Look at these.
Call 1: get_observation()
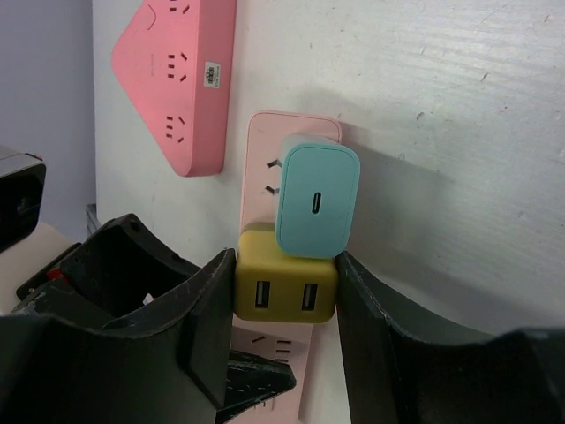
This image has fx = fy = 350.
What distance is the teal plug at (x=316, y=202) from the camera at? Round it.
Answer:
Maybe 13 centimetres.
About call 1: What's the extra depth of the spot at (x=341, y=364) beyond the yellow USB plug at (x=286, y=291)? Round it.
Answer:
It's 7 centimetres deeper.
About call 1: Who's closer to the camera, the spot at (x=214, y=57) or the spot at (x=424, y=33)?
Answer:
That's the spot at (x=424, y=33).
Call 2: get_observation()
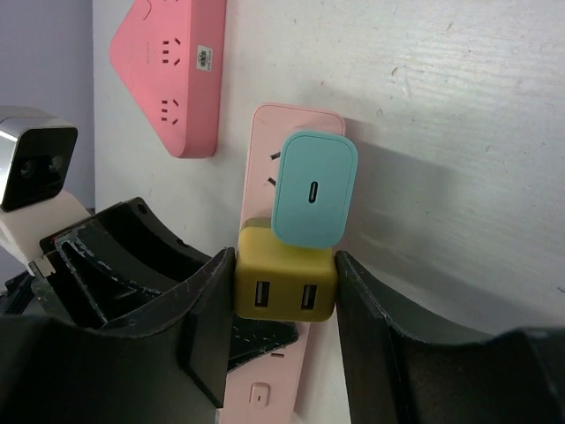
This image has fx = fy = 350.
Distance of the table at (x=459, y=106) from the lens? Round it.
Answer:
Close to 14 centimetres.
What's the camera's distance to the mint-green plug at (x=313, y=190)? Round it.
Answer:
It's about 13 centimetres away.
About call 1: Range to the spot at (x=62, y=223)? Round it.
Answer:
The depth is 63 centimetres.
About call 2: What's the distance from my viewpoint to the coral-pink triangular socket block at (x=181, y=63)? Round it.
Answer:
Roughly 24 centimetres from the viewpoint.
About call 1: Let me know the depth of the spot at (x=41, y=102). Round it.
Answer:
Depth: 53 centimetres.
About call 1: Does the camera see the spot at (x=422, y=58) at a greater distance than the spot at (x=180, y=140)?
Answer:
No.
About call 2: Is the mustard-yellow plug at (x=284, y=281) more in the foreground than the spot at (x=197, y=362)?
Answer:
No.
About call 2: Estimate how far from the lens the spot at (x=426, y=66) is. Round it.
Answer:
Estimated at 14 centimetres.
